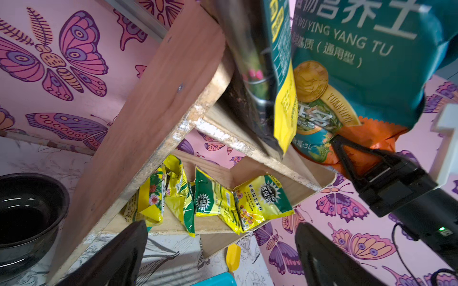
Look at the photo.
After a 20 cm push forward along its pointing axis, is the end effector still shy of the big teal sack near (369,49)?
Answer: No
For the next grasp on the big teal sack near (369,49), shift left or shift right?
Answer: Right for the big teal sack near (369,49).
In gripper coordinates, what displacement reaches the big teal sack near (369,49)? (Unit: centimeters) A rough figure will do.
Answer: The gripper should go 14 cm right, 9 cm up and 11 cm forward.
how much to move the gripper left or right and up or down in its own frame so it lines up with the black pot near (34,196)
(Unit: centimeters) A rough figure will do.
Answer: The in-plane displacement from the gripper axis to the black pot near (34,196) amounts to 28 cm left and 9 cm down.
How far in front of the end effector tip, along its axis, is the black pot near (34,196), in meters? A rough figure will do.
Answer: 0.12 m along the approach axis.
